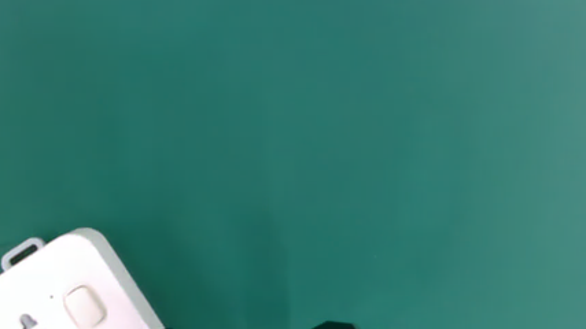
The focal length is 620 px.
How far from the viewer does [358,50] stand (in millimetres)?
303

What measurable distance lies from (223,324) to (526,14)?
0.686 feet

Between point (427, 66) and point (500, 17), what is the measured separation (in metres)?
0.042

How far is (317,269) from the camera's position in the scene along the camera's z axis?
302mm

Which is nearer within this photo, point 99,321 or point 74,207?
point 99,321

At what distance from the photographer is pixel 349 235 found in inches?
11.91

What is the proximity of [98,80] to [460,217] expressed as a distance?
188 millimetres

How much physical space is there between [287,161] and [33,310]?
134mm

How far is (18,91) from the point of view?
0.967ft

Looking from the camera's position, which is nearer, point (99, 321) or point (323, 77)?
point (99, 321)

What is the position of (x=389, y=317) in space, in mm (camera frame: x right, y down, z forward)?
(46, 74, 303)

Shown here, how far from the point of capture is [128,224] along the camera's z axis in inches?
11.70

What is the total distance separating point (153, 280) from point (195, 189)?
49mm

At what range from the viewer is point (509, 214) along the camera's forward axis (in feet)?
1.005

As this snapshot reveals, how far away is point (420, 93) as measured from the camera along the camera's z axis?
0.998ft

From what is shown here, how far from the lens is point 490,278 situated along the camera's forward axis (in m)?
0.306

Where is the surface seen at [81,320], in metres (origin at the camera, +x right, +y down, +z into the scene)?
(-0.094, 0.069, 0.270)

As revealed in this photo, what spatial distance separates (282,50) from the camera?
0.301 metres

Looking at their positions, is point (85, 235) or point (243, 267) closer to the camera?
point (85, 235)

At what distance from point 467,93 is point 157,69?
15.0cm

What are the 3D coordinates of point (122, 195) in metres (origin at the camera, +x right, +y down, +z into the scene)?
(-0.083, 0.015, 0.297)
